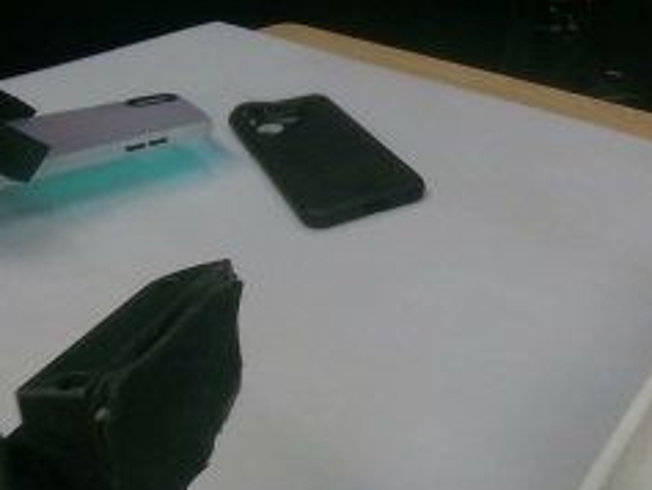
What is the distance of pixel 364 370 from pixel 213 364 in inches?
6.68

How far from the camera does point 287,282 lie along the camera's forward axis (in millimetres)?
301

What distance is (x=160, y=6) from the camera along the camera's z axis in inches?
53.54

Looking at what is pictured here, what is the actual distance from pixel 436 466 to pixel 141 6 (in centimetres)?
132.2

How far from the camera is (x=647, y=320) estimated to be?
0.828ft

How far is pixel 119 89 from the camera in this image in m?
0.533

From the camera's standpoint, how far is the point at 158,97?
425mm

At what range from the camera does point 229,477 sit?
8.46 inches

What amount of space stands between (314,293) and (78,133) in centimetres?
18.8

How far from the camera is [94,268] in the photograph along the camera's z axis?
325 mm

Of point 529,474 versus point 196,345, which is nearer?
point 196,345

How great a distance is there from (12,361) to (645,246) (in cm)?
30.4

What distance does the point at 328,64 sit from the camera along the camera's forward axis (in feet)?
1.818

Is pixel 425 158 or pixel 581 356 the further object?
pixel 425 158

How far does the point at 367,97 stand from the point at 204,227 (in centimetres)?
20.1

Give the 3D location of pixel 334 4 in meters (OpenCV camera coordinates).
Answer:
(0.029, -0.642, 1.630)

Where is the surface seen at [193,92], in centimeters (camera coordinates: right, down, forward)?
(-10.4, -12.4, 51.7)

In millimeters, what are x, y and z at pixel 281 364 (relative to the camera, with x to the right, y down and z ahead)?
(-17, 50, 256)

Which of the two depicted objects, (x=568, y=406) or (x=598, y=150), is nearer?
(x=568, y=406)

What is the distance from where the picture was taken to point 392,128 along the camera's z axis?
437 mm

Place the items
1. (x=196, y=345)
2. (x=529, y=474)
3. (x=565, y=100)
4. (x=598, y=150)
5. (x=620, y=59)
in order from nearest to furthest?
1. (x=196, y=345)
2. (x=529, y=474)
3. (x=598, y=150)
4. (x=565, y=100)
5. (x=620, y=59)

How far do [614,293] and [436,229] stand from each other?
101 millimetres

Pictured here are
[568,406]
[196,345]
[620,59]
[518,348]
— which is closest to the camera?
[196,345]
